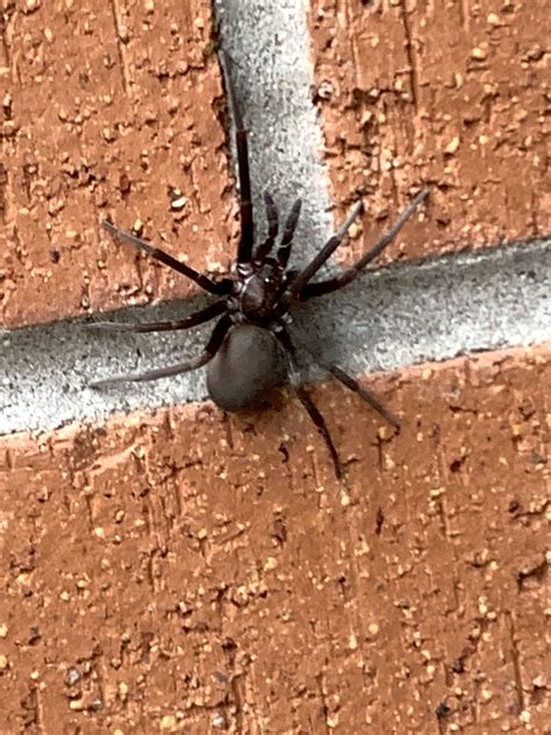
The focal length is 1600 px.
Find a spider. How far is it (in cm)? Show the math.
Pixel: (260, 305)
Opposite edges: (229, 85), (236, 409)
Span in the image = √((236 - 229)² + (409 - 85)²) = 324 px
True span ≈ 3.7 cm
Distance = focal length · true span / span in the image = 1600 · 3.7 / 324 = 18.3 cm
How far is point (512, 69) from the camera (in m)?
0.171
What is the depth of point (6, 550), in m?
0.186
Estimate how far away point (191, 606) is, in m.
0.184
